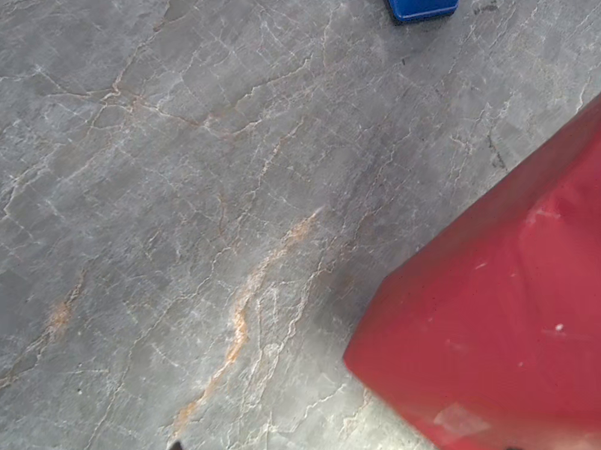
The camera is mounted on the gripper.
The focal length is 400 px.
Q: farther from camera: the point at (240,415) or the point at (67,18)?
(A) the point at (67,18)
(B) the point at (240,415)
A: A
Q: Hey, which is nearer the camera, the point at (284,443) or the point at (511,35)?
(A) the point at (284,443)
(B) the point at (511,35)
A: A
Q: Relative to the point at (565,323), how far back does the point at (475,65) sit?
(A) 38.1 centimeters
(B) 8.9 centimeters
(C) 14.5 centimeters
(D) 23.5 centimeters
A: D
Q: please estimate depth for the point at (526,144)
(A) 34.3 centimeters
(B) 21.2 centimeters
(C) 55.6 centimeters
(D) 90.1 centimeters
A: A
